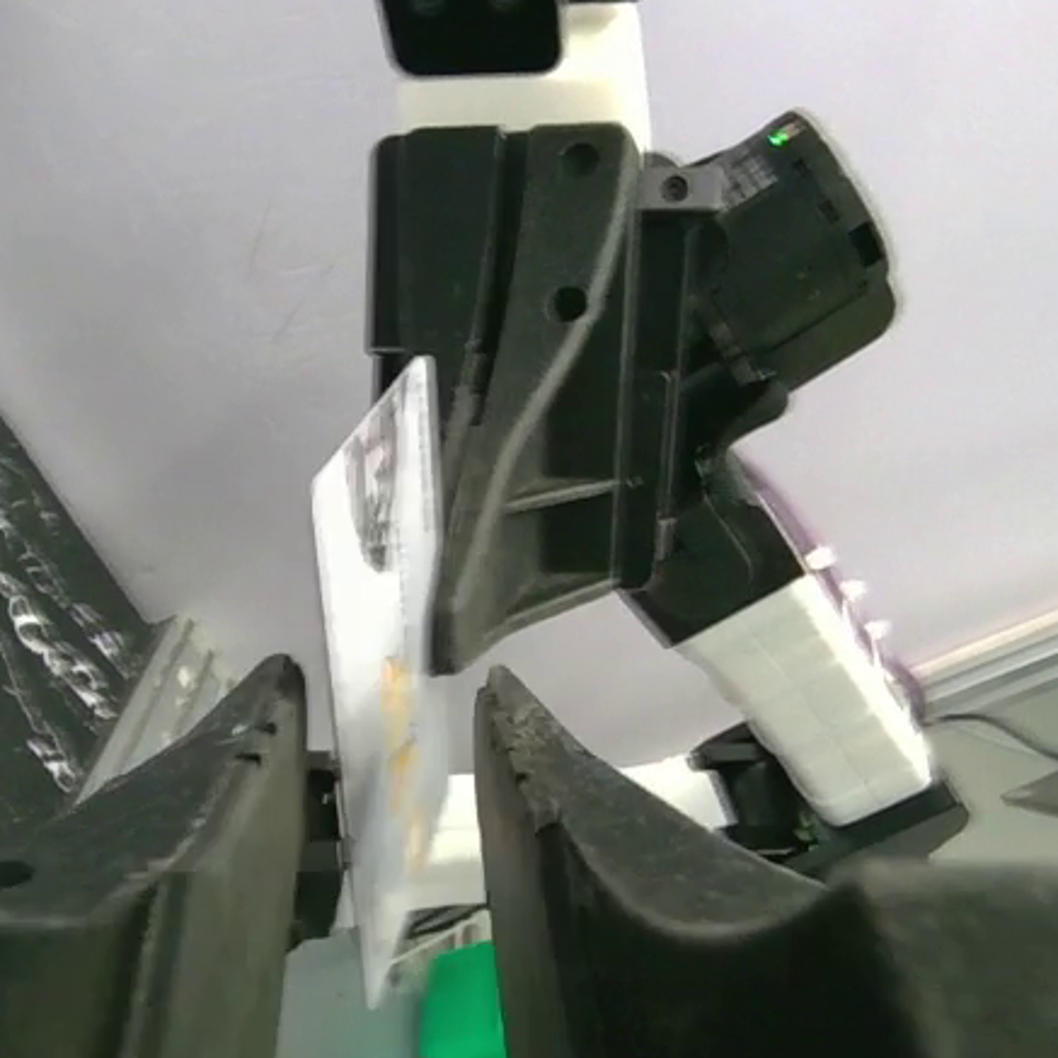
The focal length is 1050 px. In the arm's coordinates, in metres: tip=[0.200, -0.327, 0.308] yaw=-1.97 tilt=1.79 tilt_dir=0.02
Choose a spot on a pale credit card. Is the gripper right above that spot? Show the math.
Pale credit card: pixel (378, 480)
Going straight down, the gripper lands at: (383, 677)
Error right in the image ≈ -0.024 m
Error up in the image ≈ 0.006 m
Image right, in the arm's axes = (cos(yaw), sin(yaw)) = (cos(-1.97), sin(-1.97)) = (-0.389, -0.921)
Image up, in the arm's axes = (-sin(yaw), cos(yaw)) = (0.921, -0.389)
Move = error right × image right + error up × image up = -0.024 × (-0.389, -0.921) + 0.006 × (0.921, -0.389) = (0.015, 0.020) m
Goal = tip + move = (0.200, -0.327) + (0.015, 0.020) = (0.215, -0.307) m
Distance to move = √(0.015² + 0.020²) = 0.025 m
Lined up (within 0.02 m)? 0.025 ≥ 0.02, so no
